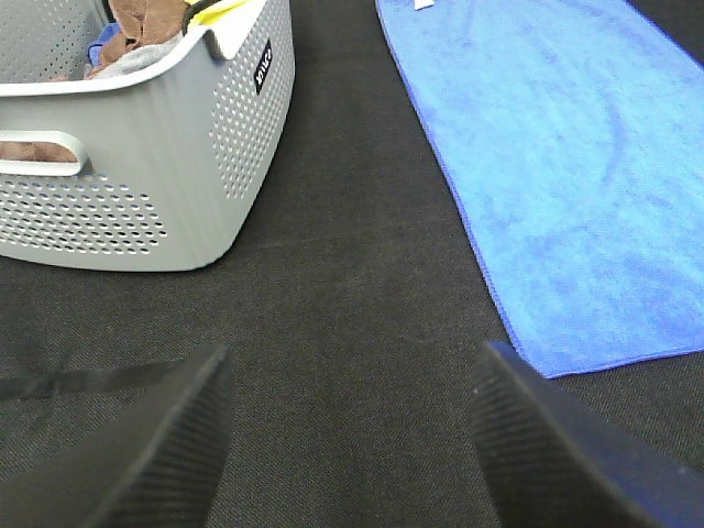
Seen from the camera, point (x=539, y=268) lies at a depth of 17.3 in.
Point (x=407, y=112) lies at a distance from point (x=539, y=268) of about 9.1 in.
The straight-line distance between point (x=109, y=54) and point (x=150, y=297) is 10.3 in.
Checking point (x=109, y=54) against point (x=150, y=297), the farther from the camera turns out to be point (x=109, y=54).
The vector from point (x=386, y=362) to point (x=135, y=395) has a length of 7.0 in.
